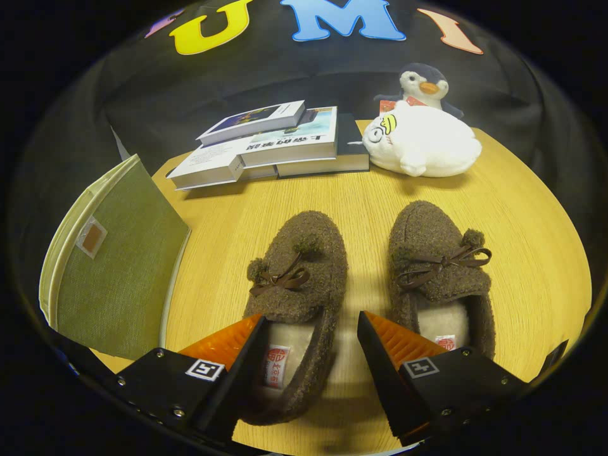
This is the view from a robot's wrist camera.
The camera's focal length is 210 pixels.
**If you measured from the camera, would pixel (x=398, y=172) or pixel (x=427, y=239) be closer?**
pixel (x=427, y=239)

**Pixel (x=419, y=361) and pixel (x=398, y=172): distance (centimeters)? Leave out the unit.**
30.8

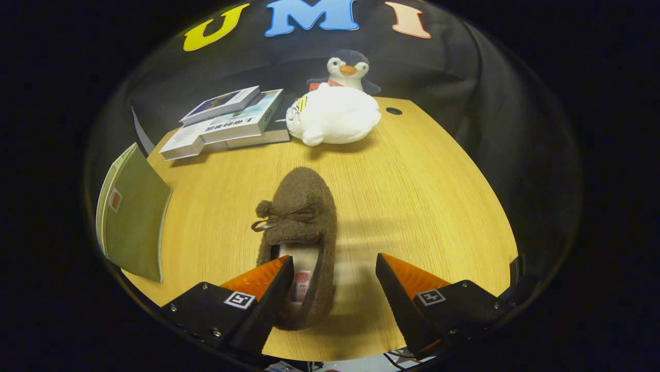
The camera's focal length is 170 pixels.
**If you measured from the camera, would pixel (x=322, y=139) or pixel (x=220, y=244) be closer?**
pixel (x=220, y=244)

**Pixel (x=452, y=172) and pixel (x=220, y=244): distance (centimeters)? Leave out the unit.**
46.6

